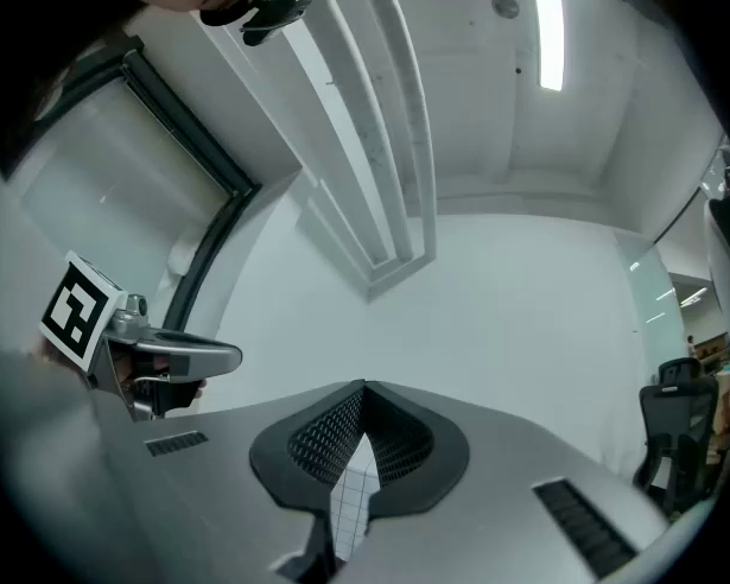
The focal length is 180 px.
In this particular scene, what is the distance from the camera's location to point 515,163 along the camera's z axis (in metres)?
1.558

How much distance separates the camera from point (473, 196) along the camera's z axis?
1728 mm

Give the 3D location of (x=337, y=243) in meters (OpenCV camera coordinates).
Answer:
(-0.158, -0.278, 1.012)

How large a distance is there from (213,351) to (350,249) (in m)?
1.079

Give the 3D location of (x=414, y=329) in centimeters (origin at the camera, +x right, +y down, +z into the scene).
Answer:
(35.4, 26.7, 123.6)

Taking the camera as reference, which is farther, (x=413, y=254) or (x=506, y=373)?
(x=413, y=254)

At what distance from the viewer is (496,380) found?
909mm

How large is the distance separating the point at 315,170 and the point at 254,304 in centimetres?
63.5

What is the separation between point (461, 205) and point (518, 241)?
0.772 metres

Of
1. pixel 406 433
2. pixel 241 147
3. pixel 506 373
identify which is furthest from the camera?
pixel 506 373

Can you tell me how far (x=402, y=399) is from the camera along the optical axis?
0.080 meters

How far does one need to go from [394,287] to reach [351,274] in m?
0.414

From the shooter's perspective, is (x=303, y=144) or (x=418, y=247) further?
(x=418, y=247)

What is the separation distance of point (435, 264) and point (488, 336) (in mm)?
680

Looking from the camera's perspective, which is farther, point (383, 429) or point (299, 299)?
point (299, 299)

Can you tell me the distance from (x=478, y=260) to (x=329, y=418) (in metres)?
1.544

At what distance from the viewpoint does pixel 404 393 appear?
87 millimetres

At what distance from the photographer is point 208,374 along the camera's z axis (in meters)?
0.135

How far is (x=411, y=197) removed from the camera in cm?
198.7

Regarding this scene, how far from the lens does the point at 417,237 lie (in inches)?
61.29

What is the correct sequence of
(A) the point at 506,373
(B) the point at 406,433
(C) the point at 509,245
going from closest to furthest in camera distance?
(B) the point at 406,433 < (A) the point at 506,373 < (C) the point at 509,245

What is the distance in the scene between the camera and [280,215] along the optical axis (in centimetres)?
56.1

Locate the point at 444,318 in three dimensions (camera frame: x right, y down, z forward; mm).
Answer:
(558, 189, 1192)
